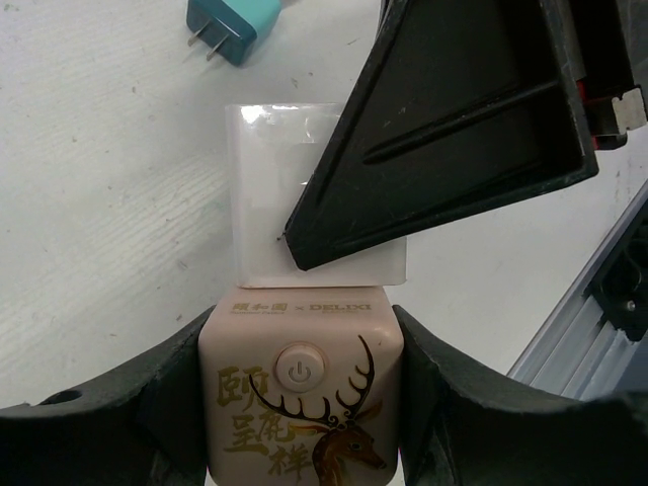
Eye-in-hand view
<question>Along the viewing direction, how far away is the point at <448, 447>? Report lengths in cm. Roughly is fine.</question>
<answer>8</answer>
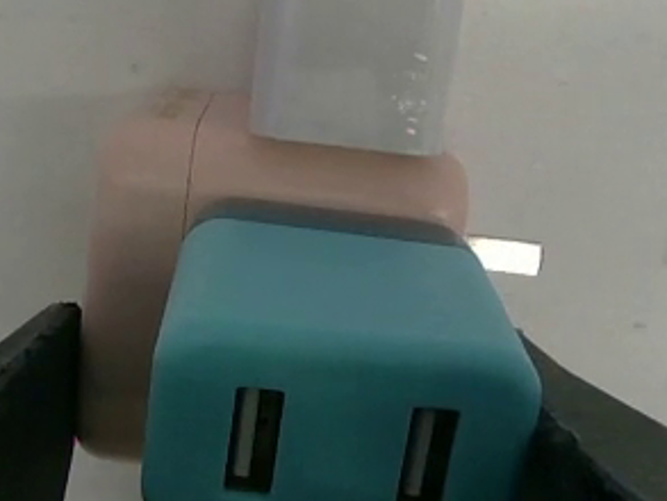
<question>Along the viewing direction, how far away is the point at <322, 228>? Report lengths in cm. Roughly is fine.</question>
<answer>13</answer>
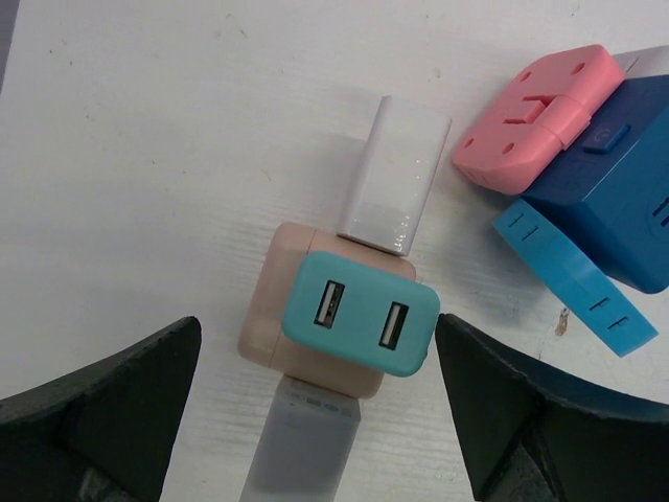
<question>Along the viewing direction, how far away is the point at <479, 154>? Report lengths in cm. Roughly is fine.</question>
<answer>18</answer>
